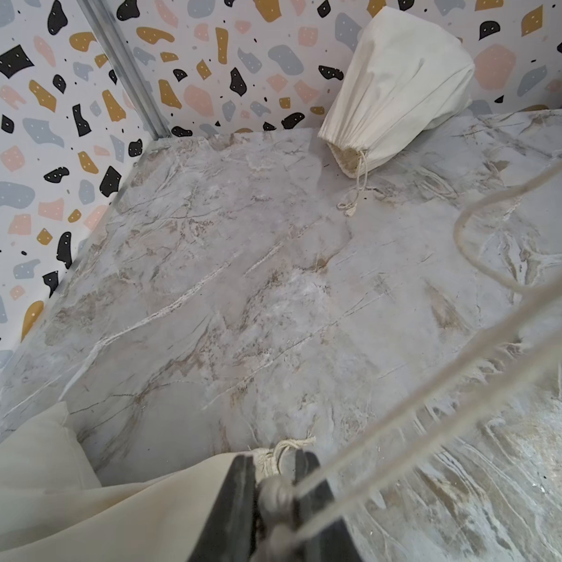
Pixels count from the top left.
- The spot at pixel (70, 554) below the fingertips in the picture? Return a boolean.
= True
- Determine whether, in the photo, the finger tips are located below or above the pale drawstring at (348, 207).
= Below
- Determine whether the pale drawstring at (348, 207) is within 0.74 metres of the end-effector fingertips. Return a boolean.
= True
